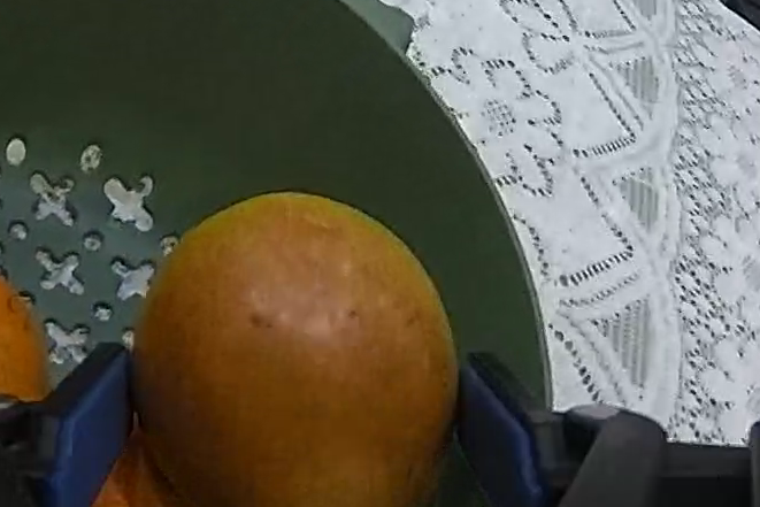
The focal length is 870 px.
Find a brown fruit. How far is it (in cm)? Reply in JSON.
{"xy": [296, 367], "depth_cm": 11.7}
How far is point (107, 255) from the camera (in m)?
0.228
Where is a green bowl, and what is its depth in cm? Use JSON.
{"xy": [116, 67], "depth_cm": 21.6}
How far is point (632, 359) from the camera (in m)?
0.283
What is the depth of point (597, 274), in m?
0.298
